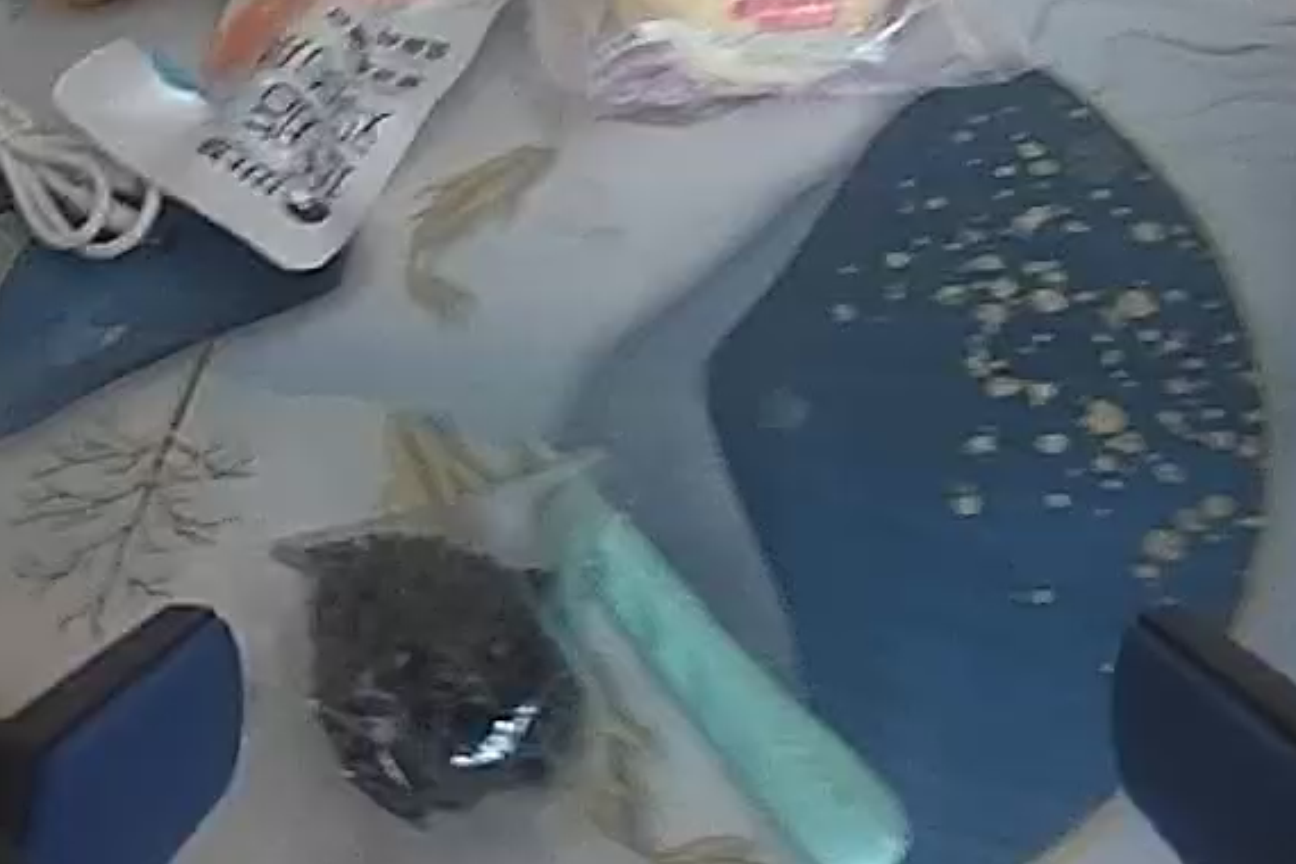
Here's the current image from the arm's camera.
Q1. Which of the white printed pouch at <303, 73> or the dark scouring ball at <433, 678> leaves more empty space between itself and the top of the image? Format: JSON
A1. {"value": "the dark scouring ball"}

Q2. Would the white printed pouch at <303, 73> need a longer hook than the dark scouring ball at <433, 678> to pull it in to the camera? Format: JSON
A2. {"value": "yes"}

